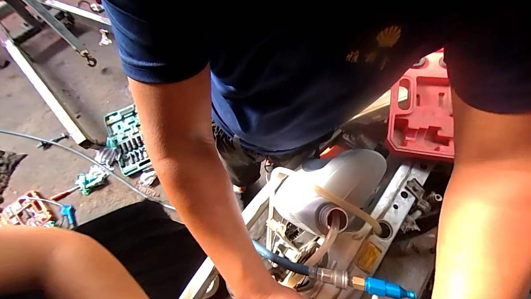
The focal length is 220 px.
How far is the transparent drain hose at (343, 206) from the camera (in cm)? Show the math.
Edge pixels: (311, 183), (382, 232)
Physical span ≈ 16.6 cm
Apparent span = √((382 - 311)² + (232 - 183)²) = 86 px
Depth = focal length · physical span / apparent span = 220 · 16.6 / 86 = 42.5 cm
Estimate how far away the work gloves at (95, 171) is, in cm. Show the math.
Edge pixels: (115, 147), (80, 192)
Physical span ≈ 38.5 cm
Apparent span = √((115 - 80)² + (192 - 147)²) = 57 px
Depth = focal length · physical span / apparent span = 220 · 38.5 / 57 = 148.6 cm
